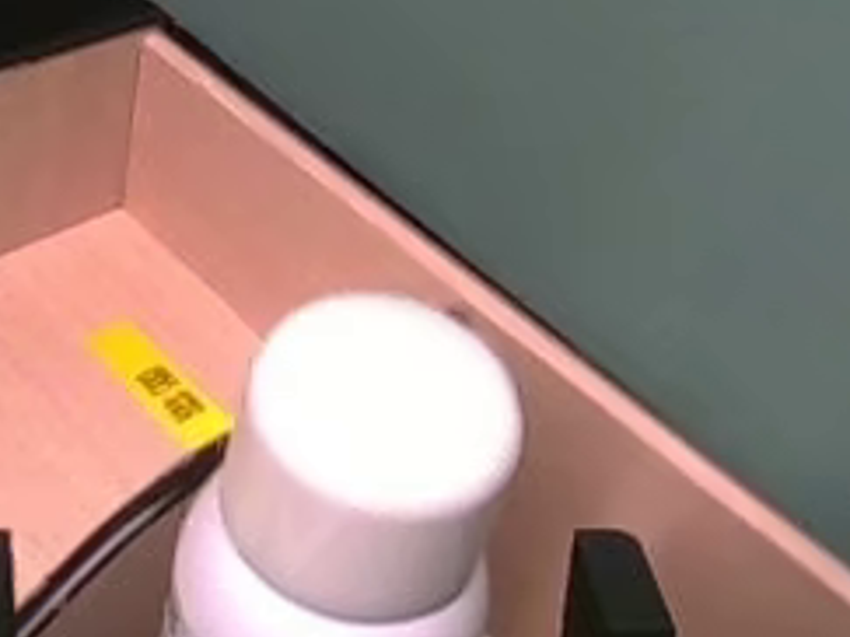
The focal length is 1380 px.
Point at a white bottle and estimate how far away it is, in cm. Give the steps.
Pixel: (327, 603)
Edge pixels: (178, 561), (483, 621)
Span in the image = √((483 - 178)² + (621 - 561)²) = 311 px
Real span ≈ 4.1 cm
Depth = focal length · real span / span in the image = 1380 · 4.1 / 311 = 18.2 cm
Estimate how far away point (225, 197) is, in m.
0.321
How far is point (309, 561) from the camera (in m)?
0.167
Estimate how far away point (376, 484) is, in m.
0.160
